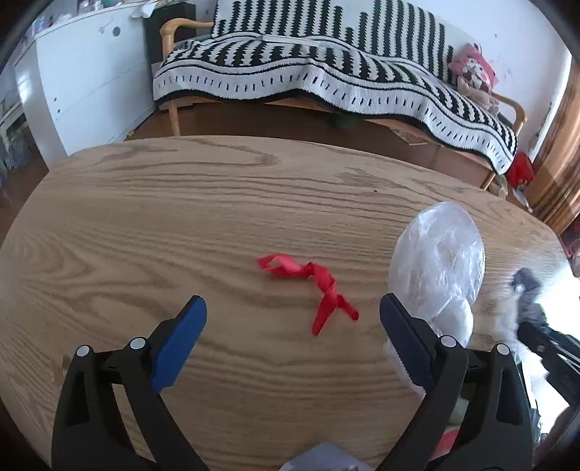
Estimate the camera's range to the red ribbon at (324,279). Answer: Approximately 0.140 m
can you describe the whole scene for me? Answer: a black gripper with blue pads reaches over a wooden table with a twisted red strip lying on it. a crumpled white plastic bag and a dark object are off to the right. behind the table there's a wooden-framed seat with a black and white patterned cover.
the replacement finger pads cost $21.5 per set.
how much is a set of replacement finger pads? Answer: a set costs $21.5.
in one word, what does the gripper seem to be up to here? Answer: picking
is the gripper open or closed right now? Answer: the gripper is open.
